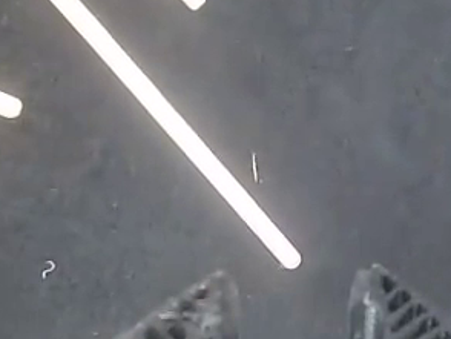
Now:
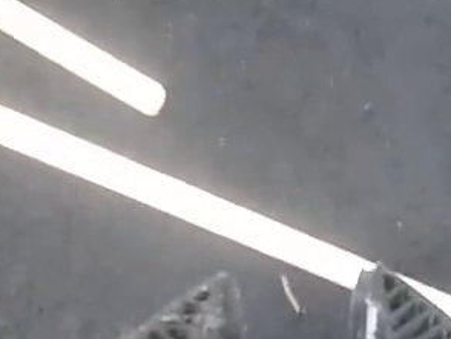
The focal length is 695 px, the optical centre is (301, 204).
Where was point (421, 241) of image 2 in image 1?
[361, 154]
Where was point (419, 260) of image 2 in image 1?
[356, 167]
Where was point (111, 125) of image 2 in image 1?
[162, 6]
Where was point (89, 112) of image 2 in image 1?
out of view
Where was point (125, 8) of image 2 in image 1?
out of view
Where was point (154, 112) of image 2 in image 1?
[193, 8]
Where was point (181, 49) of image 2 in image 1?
out of view
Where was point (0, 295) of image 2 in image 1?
[56, 110]
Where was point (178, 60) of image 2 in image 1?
out of view
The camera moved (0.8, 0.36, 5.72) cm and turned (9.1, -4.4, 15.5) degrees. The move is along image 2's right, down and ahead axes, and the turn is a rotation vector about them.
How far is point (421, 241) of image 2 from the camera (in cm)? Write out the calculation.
Match in image 1: (361, 154)
Lens distortion: small
Without the rotation = (361, 154) rotated by (-9.1, 4.4, -15.5) degrees = (414, 242)
Shift in x = 414 - 421 = -7 px, too small to triangulate
Depth by eye ≈ 16.0 cm
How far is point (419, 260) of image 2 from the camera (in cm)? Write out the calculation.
Match in image 1: (356, 167)
Lens distortion: small
Without the rotation = (356, 167) rotated by (-9.1, 4.4, -15.5) degrees = (413, 256)
Shift in x = 413 - 419 = -6 px, too small to triangulate
Depth by eye ≈ 15.9 cm
